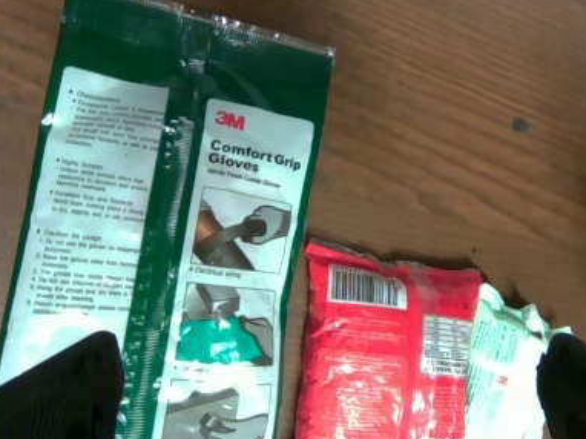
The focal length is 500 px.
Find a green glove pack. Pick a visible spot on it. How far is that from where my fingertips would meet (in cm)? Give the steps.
Where the fingertips would meet: at (322, 362), depth ≈ 9.5 cm
Green glove pack: at (186, 106), depth ≈ 25.3 cm
Forward = object depth − fingertip depth = 25.3 − 9.5 = 15.8 cm
Right of the fingertips ≈ -7.1 cm
Down from the fingertips ≈ -7.4 cm
Straight-line distance = √(forward² + right² + down²) = √(15.8² + (-7.1)² + (-7.4)²) = 18.8 cm
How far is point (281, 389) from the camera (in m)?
0.26
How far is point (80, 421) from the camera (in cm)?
8.2
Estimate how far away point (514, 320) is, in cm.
30.5
